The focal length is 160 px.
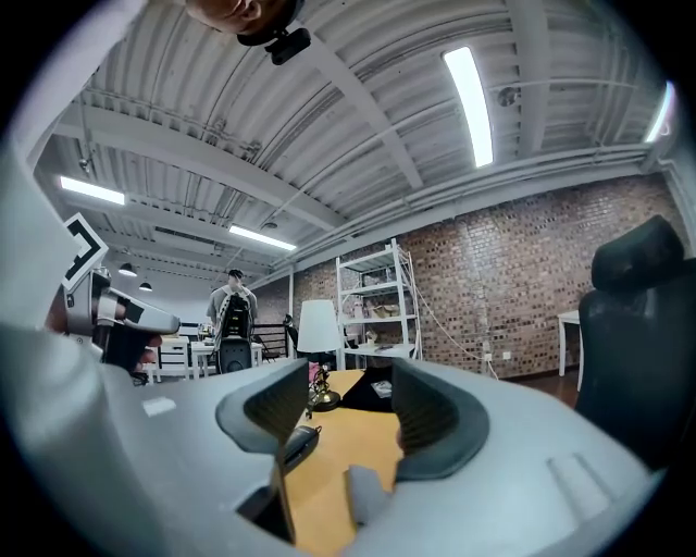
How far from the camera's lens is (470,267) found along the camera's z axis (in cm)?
192.3

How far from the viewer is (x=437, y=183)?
221.8 centimetres

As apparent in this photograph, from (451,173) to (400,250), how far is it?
58.24 inches

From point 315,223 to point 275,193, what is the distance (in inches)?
35.33

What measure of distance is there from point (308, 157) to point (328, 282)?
7.891ft

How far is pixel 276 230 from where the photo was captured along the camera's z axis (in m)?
3.30

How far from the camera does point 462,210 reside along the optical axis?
205.3 cm

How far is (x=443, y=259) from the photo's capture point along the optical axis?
2.18m

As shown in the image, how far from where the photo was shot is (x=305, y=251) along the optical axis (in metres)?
3.69

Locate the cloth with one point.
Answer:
(364, 491)

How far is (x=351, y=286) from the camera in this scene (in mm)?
3138

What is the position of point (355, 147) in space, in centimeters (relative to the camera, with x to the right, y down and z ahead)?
(6.3, -158.6, 168.1)

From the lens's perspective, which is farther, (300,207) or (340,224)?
(340,224)

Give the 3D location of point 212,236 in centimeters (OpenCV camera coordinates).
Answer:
(-287.2, -85.3, 276.9)

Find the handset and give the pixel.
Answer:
(296,442)

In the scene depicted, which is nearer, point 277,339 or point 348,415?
point 348,415

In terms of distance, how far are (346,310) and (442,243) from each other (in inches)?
80.77

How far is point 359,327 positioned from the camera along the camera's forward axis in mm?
2836

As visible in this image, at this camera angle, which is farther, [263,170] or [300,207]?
[300,207]
